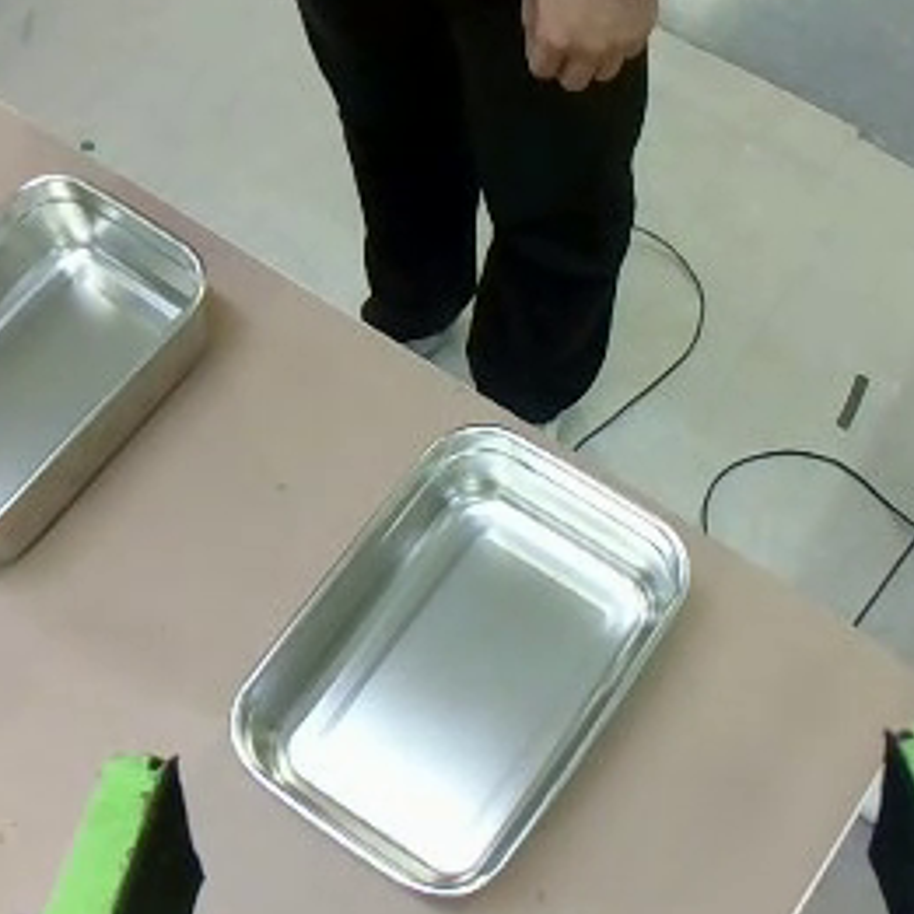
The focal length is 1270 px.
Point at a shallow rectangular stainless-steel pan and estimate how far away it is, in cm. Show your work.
Pixel: (471, 646)
Edge pixels: (334, 832), (588, 476)
Size in the image = √((588 - 334)² + (832 - 476)²) = 437 px
Physical size ≈ 18.9 cm
Depth = focal length · physical size / size in the image = 1270 · 18.9 / 437 = 54.9 cm
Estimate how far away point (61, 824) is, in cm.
51.9
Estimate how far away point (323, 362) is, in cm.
62.8
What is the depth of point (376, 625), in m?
0.561
